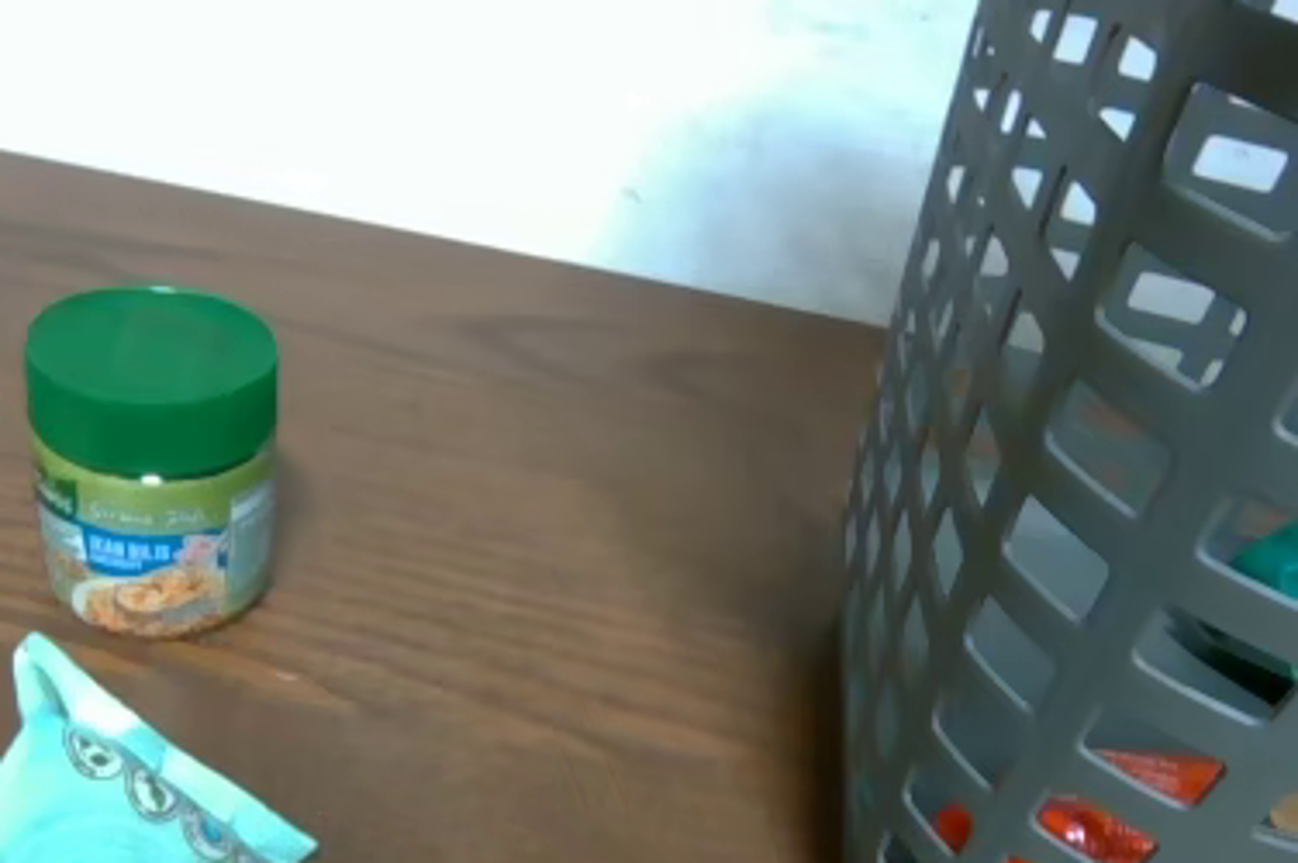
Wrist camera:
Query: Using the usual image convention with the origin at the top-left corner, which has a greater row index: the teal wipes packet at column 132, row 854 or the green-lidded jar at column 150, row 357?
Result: the teal wipes packet
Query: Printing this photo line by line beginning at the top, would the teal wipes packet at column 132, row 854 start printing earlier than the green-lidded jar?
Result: no
